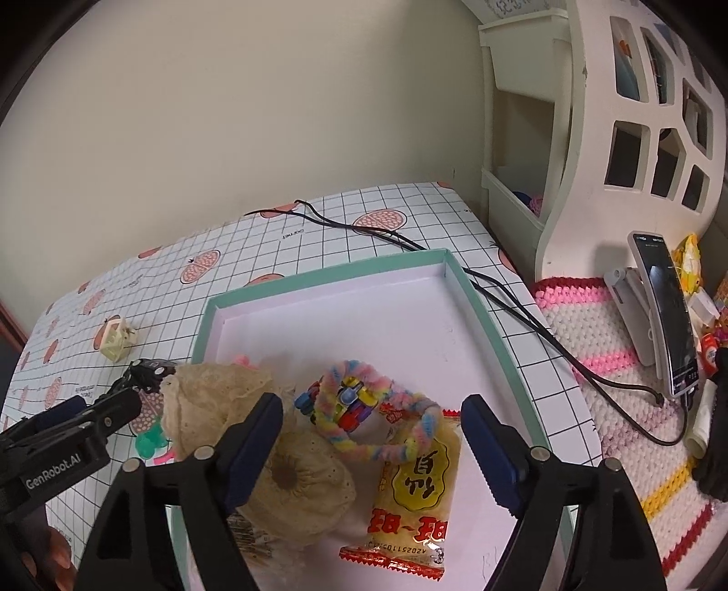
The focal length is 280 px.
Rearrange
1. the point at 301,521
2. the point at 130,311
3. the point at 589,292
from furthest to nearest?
the point at 130,311 → the point at 589,292 → the point at 301,521

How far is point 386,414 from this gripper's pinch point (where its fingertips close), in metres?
0.033

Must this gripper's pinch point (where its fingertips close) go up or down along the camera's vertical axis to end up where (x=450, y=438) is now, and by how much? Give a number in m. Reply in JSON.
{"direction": "down", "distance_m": 0.026}

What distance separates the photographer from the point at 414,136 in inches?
14.85

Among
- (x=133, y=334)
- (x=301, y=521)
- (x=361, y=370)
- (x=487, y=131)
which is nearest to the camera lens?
(x=301, y=521)

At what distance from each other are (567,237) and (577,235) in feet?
0.042

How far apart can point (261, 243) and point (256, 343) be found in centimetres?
17.4

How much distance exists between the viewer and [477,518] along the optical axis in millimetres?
123

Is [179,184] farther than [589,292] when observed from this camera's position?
Yes

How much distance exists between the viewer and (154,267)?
1.194 ft

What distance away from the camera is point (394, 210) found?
0.349 metres

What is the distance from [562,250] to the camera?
0.211m

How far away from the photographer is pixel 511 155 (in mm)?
389

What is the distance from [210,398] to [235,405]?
1.5cm

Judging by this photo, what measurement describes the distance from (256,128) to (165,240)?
295mm

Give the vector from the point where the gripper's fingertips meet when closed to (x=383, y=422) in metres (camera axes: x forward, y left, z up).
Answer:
(0.033, -0.008, -0.025)

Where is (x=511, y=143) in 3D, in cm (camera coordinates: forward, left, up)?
(37.2, -25.1, 31.2)

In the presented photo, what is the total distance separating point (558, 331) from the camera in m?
0.204

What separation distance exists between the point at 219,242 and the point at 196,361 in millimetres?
246

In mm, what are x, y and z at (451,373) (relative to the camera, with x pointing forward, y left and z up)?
(188, -58, -37)

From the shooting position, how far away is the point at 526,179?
41.4cm

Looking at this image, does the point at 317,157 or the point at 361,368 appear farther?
the point at 317,157

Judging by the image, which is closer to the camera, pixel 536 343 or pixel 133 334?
pixel 536 343

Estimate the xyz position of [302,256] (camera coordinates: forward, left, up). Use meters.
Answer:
(0.306, 0.076, 0.074)

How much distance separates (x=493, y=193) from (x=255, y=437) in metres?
0.479

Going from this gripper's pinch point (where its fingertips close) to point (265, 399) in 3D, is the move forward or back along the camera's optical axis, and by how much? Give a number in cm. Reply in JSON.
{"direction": "back", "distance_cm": 3.1}

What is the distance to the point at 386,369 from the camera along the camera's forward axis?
197 mm
